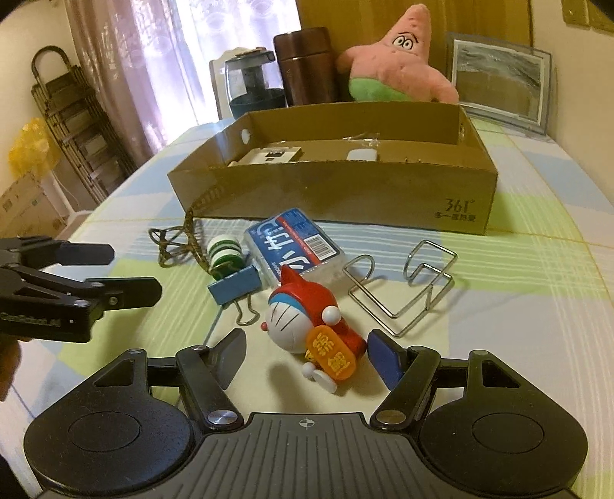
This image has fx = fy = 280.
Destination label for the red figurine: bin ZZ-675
Could you figure out which of the spot at x=431, y=218 and the spot at x=98, y=312 is farther away?
Answer: spot at x=431, y=218
What's the camera depth reading for the spot at x=352, y=448? I need it in inches. A rough figure will do. Just the number.
Answer: 2
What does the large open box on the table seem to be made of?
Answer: Brown cardboard.
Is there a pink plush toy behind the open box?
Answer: Yes, there is.
which of the blue binder clip at x=236, y=286 and the red Doraemon toy at x=307, y=311 does the camera see from farther away
Answer: blue binder clip
What distance separates the green-white spool at x=225, y=249 from the camera? I need it in inches. A rough figure will do. Just the number.
Answer: 9
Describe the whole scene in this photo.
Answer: Black gripper parts reach over a table with a pastel checked covering, where a small red and white figurine sits among a blue binder clip, a bent metal wire piece and other small items. Behind them is an open brown box, with a pink plush toy, a framed item and some containers further back. A curtained window and a folded ladder-like object are in the background on the left.
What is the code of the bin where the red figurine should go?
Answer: The red figurine should go in bin ZZ-675.
